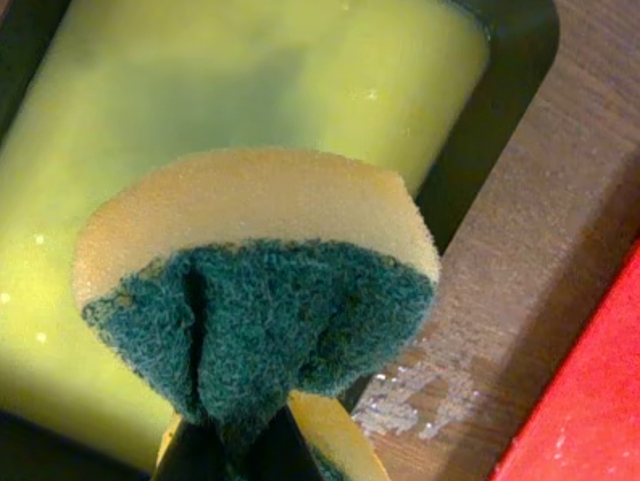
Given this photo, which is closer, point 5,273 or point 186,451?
point 186,451

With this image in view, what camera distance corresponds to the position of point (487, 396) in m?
0.284

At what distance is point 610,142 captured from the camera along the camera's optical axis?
0.901 ft

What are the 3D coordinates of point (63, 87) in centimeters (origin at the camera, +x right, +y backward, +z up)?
(-10.8, -20.6, 6.4)

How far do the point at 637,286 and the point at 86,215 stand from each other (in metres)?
0.272

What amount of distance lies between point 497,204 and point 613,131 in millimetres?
67

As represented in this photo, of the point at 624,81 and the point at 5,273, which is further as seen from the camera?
the point at 624,81

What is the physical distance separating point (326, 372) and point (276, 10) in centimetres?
18.1

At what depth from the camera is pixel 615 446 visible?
0.994 feet

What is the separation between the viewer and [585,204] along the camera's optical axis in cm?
27.7

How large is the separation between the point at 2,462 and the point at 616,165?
0.313 m

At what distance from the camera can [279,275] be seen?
0.069m

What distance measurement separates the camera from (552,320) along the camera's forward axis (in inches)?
11.20

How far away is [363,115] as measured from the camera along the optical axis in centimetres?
23.9

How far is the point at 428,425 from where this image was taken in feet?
0.915

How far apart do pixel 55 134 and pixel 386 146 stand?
0.480ft

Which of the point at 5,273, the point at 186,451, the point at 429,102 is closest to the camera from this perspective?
the point at 186,451

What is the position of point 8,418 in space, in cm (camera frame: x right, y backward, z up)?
(-14.2, -22.3, -8.2)

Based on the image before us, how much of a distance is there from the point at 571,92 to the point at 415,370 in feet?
0.503

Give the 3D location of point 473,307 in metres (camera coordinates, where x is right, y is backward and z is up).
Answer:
(0.074, -0.273, -0.033)

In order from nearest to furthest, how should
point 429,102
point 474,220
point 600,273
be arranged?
point 429,102 < point 474,220 < point 600,273

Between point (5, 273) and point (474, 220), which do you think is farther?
point (474, 220)

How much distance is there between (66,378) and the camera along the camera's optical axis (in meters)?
0.228
